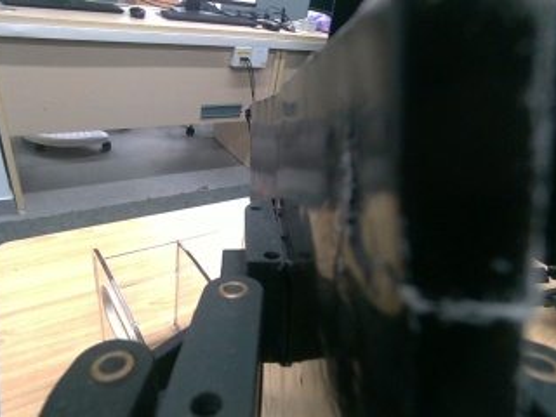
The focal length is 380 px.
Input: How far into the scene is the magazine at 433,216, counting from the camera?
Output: The magazine at 433,216 sits about 1.7 inches away.
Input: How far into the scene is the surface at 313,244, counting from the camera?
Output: The surface at 313,244 sits about 3.1 inches away.
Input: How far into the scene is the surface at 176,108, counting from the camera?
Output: The surface at 176,108 sits about 64.2 inches away.
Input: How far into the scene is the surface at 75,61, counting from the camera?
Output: The surface at 75,61 sits about 51.3 inches away.
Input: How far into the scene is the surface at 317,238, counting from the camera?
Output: The surface at 317,238 sits about 3.0 inches away.
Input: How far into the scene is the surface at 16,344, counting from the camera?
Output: The surface at 16,344 sits about 14.5 inches away.
